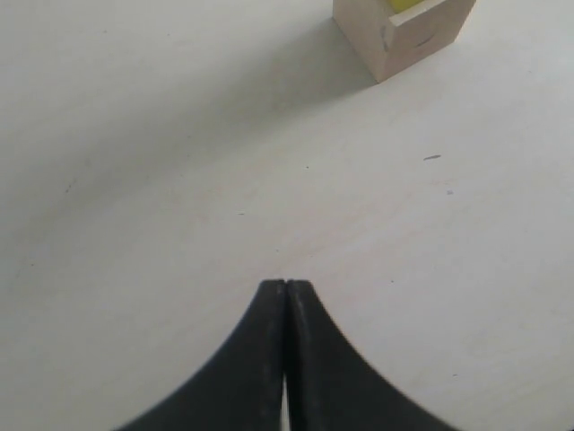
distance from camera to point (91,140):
15.2 in.
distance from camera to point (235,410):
2.4 in.
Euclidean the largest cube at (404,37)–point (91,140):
10.7 in.
